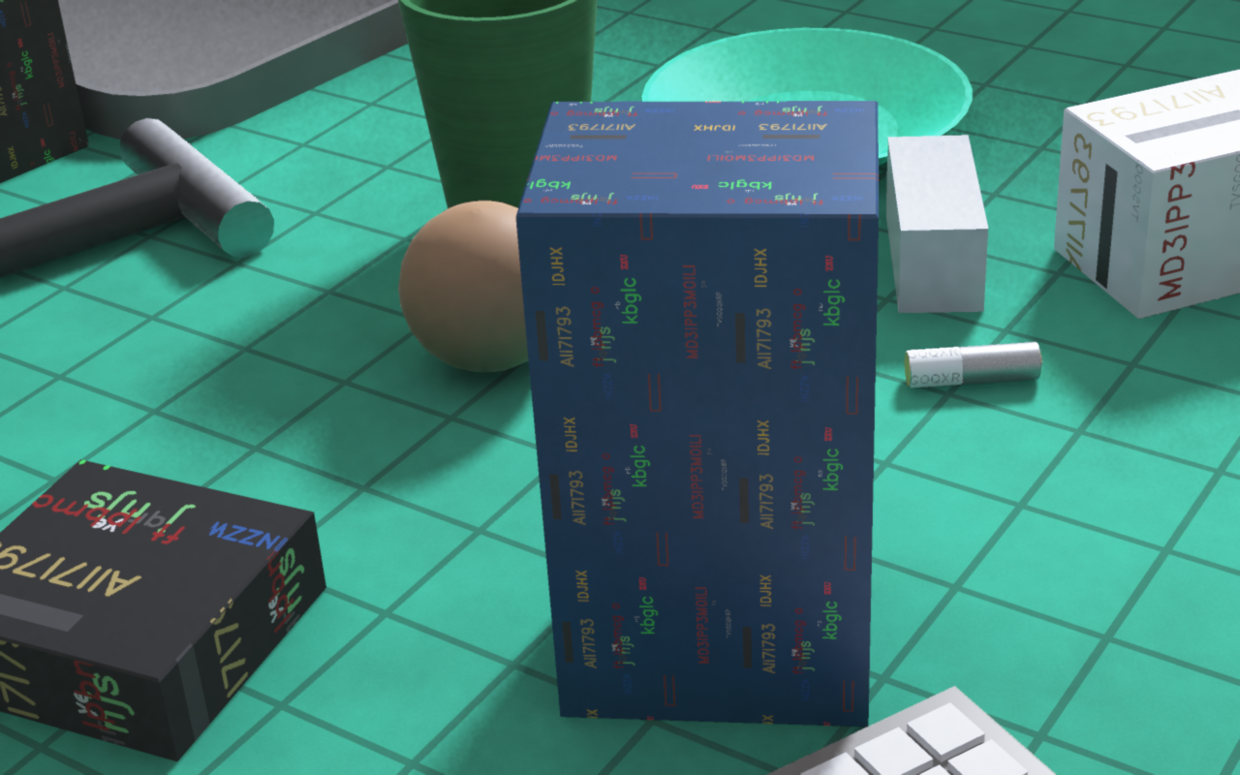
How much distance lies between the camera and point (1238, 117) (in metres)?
0.805

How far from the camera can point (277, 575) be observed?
65.3 cm

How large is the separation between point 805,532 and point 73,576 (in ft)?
0.781

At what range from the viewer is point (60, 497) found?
2.235 feet

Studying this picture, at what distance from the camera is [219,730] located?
628 millimetres

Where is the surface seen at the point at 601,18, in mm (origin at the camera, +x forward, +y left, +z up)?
(1097, 10, 200)

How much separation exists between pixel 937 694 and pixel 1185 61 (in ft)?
1.684

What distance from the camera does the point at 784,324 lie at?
53.9cm

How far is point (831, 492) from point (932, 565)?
125mm

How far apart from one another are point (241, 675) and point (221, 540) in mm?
45

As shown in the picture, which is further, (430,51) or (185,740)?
(430,51)

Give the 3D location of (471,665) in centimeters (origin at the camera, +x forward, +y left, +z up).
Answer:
(64.9, 4.8, -8.9)

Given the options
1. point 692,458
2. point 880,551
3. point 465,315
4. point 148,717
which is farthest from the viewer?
point 465,315

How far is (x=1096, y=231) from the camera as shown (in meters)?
0.820

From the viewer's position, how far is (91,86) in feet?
3.259

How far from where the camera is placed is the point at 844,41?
1.005 metres

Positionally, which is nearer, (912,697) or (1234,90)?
(912,697)

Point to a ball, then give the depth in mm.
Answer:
[467,288], 754 mm

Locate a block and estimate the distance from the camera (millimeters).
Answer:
(936, 225), 801 millimeters
